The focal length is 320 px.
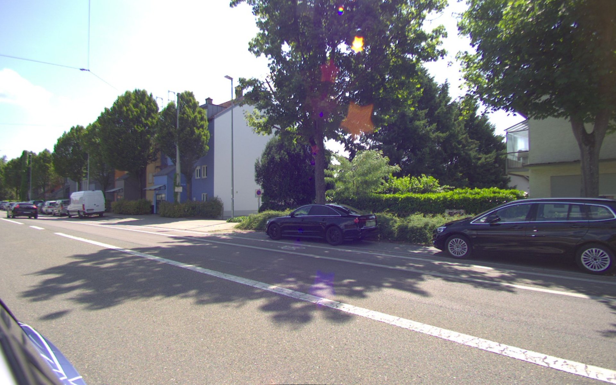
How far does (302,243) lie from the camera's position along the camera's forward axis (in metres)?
11.9

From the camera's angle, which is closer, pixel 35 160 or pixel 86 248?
pixel 86 248

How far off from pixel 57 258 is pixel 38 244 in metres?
3.79

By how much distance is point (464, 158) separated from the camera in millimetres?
37359

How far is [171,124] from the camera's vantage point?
1122 inches

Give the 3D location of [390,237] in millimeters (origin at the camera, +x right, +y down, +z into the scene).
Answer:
(3329, 1722, 12226)

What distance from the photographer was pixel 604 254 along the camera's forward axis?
6668 millimetres

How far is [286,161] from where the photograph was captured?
20781 millimetres

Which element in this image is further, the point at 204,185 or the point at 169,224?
the point at 204,185

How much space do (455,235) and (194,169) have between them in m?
28.8

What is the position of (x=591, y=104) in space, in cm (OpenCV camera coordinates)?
(782, -229, 867)

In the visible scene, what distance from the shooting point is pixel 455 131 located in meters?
34.1

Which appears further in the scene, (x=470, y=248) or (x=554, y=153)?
(x=554, y=153)

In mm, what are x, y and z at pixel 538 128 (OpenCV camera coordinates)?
(12079, -3129, 16417)

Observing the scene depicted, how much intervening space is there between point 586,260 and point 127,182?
42.6 m

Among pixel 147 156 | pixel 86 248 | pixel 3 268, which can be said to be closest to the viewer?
pixel 3 268

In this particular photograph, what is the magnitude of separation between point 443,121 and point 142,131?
31878 millimetres

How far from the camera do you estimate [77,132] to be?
49.5m

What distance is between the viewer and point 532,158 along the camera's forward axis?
16.6 m

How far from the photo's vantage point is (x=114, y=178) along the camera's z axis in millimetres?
48038

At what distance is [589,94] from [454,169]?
1308 inches

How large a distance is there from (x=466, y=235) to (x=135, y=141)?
33.5m

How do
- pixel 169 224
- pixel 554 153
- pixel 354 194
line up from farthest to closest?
1. pixel 169 224
2. pixel 354 194
3. pixel 554 153
